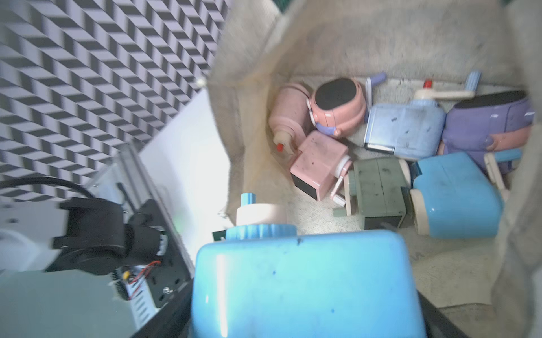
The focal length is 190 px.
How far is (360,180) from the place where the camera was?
0.206 meters

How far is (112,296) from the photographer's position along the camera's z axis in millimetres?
334

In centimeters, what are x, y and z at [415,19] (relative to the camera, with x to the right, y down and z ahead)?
(13.6, -14.1, 18.5)

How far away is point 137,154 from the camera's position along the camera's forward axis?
0.465 meters

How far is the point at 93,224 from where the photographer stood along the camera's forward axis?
239 millimetres

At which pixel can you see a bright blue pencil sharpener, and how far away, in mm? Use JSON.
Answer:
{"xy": [305, 281], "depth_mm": 63}

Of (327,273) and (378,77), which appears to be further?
(378,77)

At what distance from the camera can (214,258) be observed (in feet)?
0.221

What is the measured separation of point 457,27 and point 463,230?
0.176 metres

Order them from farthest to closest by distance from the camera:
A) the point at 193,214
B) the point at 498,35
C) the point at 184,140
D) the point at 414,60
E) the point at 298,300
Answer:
1. the point at 184,140
2. the point at 193,214
3. the point at 414,60
4. the point at 498,35
5. the point at 298,300

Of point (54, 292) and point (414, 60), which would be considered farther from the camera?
point (54, 292)

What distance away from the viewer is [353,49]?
0.777 feet

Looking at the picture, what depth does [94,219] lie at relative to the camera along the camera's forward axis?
0.792 feet

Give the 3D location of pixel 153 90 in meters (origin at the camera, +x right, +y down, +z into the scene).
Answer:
(-0.313, -0.196, 0.482)

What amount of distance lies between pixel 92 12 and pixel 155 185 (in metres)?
0.315

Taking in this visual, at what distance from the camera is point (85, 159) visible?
460mm

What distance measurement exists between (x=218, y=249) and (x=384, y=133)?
0.224 meters
